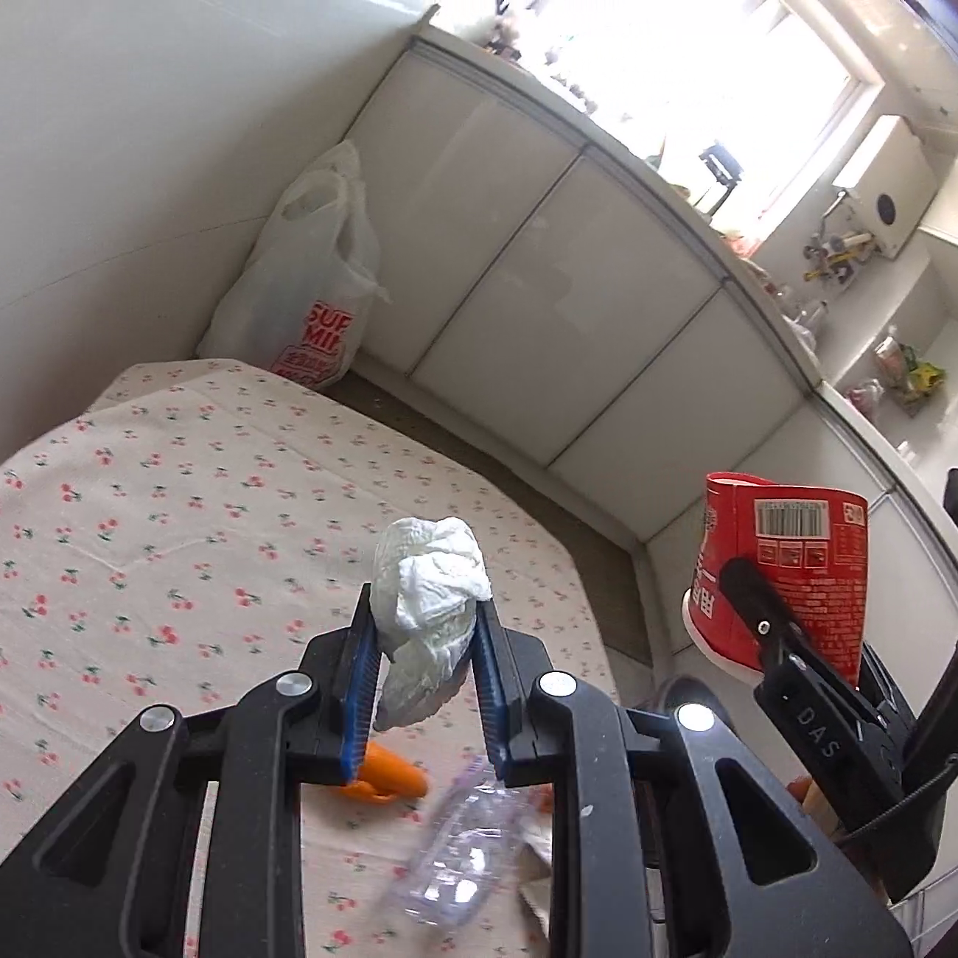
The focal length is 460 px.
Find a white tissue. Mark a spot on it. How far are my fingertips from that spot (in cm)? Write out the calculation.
Where the fingertips would meet: pixel (425, 607), depth ≈ 13.1 cm
White tissue: pixel (428, 567), depth ≈ 10.8 cm
Forward = object depth - fingertip depth = 10.8 - 13.1 = -2.3 cm
Right of the fingertips ≈ 0.1 cm
Down from the fingertips ≈ -1.6 cm
Total distance = √(forward² + right² + down²) = √((-2.3)² + 0.1² + (-1.6)²) = 2.8 cm
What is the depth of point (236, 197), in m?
0.525
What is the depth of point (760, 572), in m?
0.155
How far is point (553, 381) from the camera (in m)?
0.952
